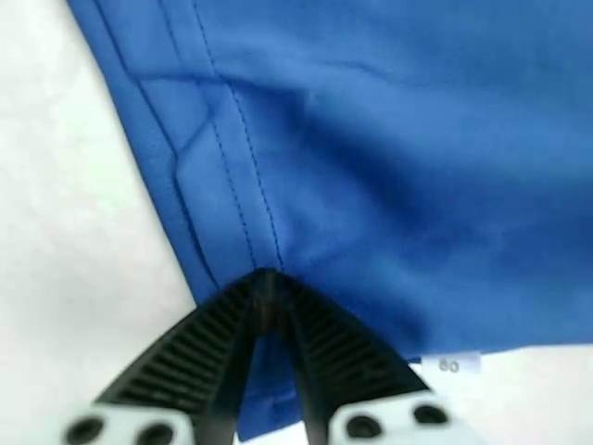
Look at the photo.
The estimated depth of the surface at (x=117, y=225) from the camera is 125 mm.
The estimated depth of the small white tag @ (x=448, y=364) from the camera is 134 mm.
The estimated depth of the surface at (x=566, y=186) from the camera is 125 mm.
